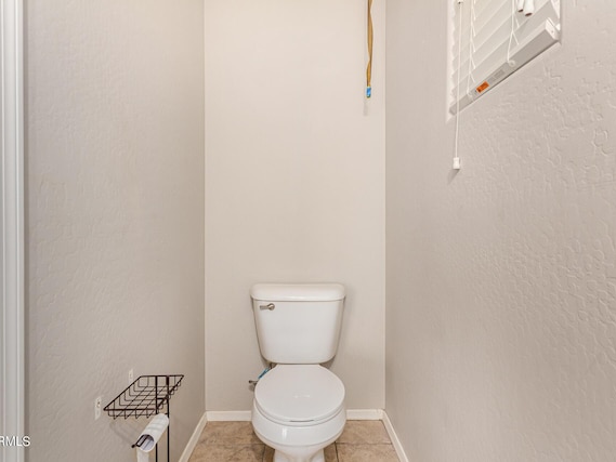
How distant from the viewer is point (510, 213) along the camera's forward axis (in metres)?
0.72

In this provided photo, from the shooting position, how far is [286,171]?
163cm

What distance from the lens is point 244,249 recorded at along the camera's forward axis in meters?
1.63

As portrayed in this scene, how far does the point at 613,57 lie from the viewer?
485mm

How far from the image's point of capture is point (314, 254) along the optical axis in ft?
5.39

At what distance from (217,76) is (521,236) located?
1573mm

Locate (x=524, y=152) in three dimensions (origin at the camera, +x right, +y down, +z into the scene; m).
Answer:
(0.47, -0.17, 0.67)

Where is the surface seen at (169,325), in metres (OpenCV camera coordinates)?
(-0.55, 0.37, 1.19)

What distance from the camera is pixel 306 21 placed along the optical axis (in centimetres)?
162

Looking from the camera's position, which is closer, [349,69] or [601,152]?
[601,152]

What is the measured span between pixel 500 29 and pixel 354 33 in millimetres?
1087

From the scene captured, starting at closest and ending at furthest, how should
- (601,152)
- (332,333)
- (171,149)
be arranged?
1. (601,152)
2. (171,149)
3. (332,333)

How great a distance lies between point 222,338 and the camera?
1.64 metres

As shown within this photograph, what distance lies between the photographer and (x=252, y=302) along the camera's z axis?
1.56m

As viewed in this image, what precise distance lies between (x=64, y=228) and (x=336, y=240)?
120 cm

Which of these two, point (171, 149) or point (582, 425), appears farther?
point (171, 149)

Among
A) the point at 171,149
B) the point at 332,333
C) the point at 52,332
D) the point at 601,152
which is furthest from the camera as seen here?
the point at 332,333

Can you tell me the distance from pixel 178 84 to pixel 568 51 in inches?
50.5

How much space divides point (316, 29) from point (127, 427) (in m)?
1.91

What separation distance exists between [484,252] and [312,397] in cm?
79

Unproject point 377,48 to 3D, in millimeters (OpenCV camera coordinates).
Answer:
(369, -980, 1639)

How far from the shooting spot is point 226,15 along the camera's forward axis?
1.60m

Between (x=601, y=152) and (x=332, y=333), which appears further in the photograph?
(x=332, y=333)
